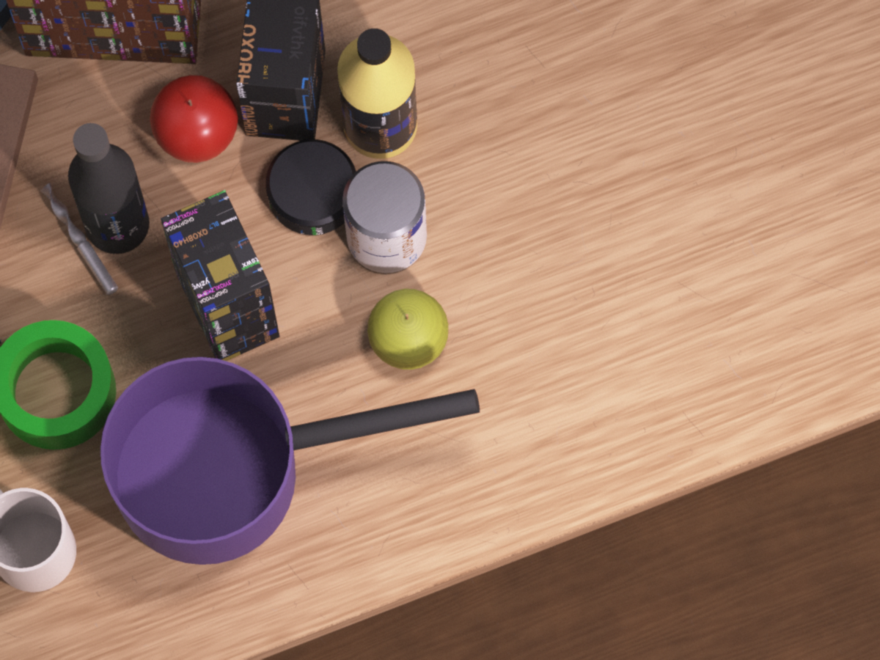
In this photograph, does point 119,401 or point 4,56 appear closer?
point 119,401

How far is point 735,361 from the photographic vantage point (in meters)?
3.140

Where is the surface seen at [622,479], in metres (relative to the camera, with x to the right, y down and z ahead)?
(0.166, 0.135, 3.110)

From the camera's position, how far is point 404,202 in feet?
10.076

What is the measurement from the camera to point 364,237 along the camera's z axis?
3074 millimetres

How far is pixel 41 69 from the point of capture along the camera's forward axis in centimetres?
322.9

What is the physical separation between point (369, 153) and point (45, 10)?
0.328m

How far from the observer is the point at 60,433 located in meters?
3.078

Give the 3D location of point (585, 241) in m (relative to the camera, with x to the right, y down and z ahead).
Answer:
(0.135, -0.082, 3.174)

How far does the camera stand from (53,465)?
3.119 m

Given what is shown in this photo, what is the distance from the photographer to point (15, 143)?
318.2 cm

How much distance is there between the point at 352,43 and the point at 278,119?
0.127 meters

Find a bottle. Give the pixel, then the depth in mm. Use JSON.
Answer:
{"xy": [378, 94], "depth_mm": 3054}

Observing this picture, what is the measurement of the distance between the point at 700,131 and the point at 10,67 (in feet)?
2.124

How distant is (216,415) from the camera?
3.127 m

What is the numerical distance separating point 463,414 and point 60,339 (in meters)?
0.384
